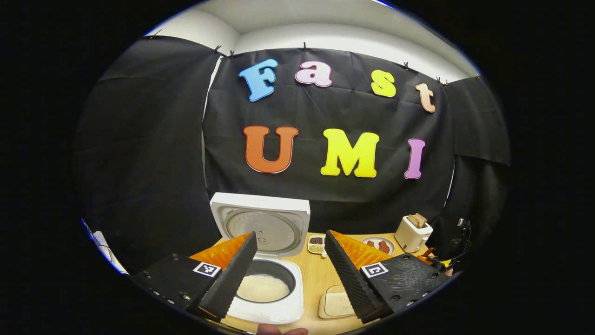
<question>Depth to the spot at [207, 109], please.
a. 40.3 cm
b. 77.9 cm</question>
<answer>b.</answer>
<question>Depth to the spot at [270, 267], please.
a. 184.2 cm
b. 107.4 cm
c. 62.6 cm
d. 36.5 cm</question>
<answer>d.</answer>
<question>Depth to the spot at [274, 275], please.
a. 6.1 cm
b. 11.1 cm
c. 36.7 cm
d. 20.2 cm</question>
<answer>c.</answer>
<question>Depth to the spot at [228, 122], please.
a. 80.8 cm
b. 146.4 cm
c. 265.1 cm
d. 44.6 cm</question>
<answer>a.</answer>
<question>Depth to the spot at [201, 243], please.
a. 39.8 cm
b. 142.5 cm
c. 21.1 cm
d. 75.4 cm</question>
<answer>d.</answer>
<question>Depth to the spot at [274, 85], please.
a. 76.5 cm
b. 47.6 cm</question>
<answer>a.</answer>
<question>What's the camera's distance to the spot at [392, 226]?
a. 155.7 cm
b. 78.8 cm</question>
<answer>b.</answer>
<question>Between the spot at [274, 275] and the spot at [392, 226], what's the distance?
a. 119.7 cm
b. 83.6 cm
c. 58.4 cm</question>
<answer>b.</answer>
